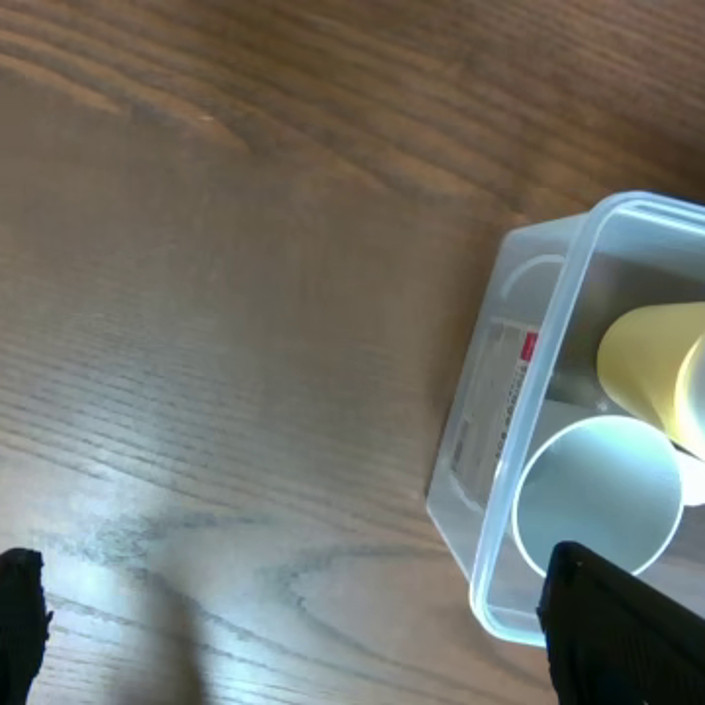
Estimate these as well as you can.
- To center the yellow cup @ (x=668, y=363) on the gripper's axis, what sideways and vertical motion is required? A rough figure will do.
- right: 17cm, down: 5cm
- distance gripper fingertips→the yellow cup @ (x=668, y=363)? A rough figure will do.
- approximately 24cm
